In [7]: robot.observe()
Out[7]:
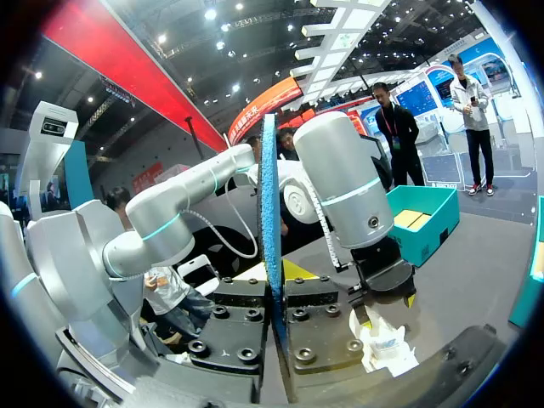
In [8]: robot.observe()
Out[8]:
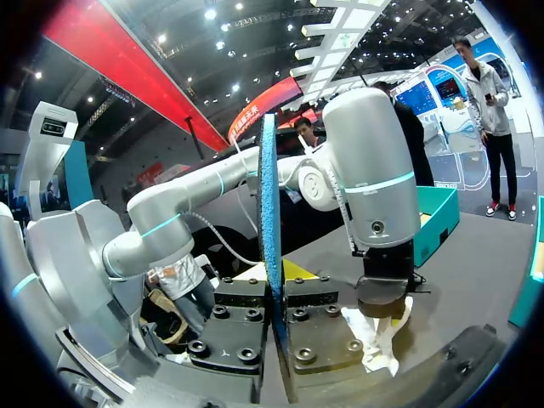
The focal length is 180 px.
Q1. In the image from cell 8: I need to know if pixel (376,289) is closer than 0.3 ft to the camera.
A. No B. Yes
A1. A

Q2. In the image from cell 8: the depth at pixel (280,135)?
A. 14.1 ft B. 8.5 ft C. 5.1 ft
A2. B

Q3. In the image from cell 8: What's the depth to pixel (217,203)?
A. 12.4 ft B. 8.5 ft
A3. B

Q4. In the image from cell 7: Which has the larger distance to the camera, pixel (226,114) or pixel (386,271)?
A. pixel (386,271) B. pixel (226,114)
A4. B

